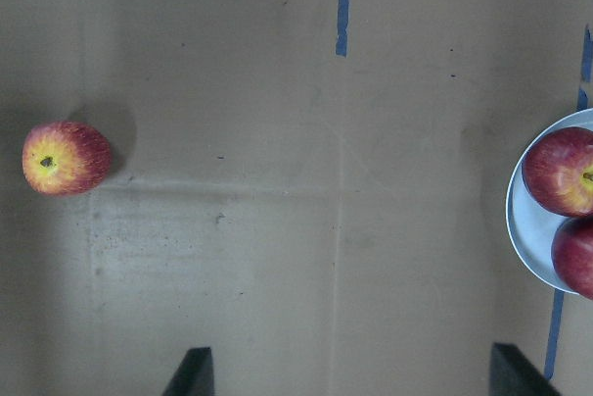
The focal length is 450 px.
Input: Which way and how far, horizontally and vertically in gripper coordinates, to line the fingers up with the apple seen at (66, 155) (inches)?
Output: Go 9.0 in to the left and 2.7 in up.
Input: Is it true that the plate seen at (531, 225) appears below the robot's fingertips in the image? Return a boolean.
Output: False.
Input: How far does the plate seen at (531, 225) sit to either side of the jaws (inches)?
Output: Close to 8.0 in to the right.
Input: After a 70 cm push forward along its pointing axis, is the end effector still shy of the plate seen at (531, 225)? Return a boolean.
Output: false
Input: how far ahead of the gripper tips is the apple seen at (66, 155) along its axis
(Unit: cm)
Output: 24.0 cm along the approach axis.
